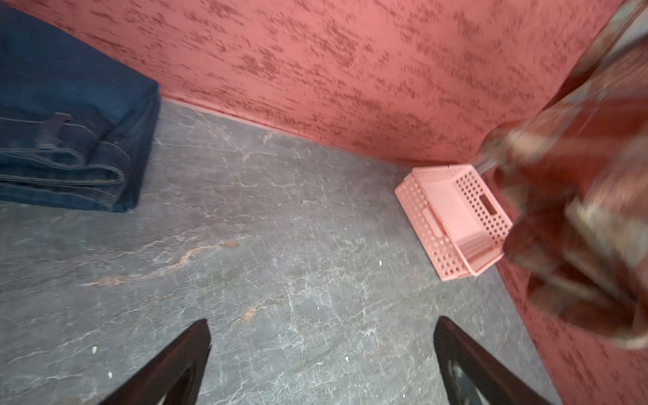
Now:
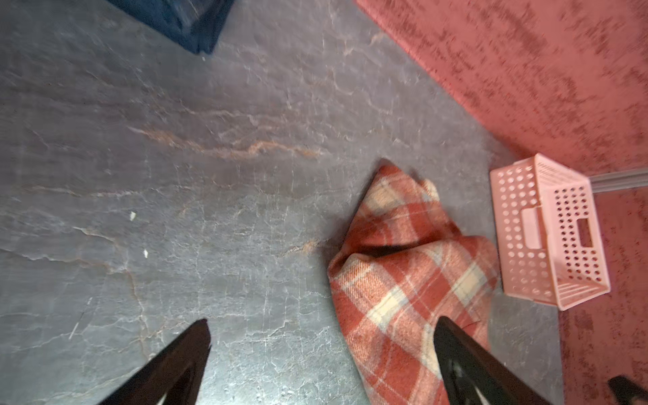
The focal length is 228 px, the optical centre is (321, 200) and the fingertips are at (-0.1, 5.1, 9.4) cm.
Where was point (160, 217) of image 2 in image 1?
[117, 341]
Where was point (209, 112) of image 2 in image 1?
[142, 247]
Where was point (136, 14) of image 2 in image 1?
[74, 208]
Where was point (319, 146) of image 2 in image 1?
[239, 233]
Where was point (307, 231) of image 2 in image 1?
[244, 302]
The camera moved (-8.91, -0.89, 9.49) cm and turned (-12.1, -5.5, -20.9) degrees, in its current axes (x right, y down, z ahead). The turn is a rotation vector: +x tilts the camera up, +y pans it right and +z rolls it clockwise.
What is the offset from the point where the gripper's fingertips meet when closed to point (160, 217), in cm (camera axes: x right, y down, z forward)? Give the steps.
Same point in image 1: (117, 341)
Lens distortion: small, but non-square pixels can throw off triangulation
Estimated depth ≈ 18.6 cm
Right of the camera = (x - centre x) * depth / focal length = (160 - 321) * 18.6 / 228 = -13.1 cm
Down from the camera = (y - centre y) * depth / focal length = (217 - 200) * 18.6 / 228 = 1.4 cm
From the fingertips = (right, down, depth) - fingertips = (-13.1, 1.4, 18.6) - (-0.1, 5.1, 9.4) = (-13.0, -3.7, 9.2) cm
Would closing now pinch that exact spot? no
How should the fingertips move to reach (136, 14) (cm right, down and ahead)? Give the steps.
Same point in image 1: (74, 208)
Lens distortion: small, but non-square pixels can throw off triangulation
Estimated depth ≈ 18.4 cm
Right of the camera ≈ -15.0 cm
Down from the camera ≈ -14.2 cm
From the fingertips = (right, down, depth) - fingertips = (-15.0, -14.2, 18.4) - (-0.1, 5.1, 9.4) = (-14.9, -19.3, 9.0) cm
Would closing now pinch that exact spot? no
